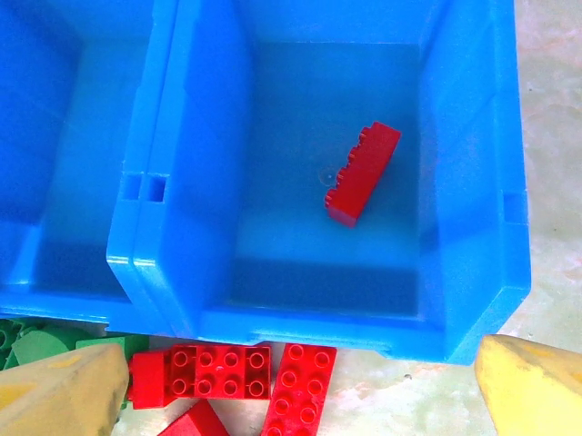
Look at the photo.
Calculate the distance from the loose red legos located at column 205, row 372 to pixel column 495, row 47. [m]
about 0.230 m
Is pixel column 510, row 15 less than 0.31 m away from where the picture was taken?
yes
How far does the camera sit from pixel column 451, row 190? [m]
about 0.186 m
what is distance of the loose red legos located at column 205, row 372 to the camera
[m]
about 0.218 m
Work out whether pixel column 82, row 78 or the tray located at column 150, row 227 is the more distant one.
pixel column 82, row 78
